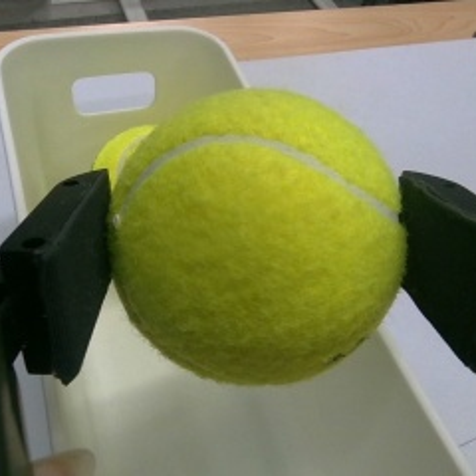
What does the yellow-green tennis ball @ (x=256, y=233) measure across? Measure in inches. 2.6 in
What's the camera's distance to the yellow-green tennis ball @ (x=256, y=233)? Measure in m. 0.081 m
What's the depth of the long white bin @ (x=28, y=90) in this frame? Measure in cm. 18.9 cm
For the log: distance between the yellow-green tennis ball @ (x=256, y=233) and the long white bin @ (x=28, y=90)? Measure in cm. 15.6 cm
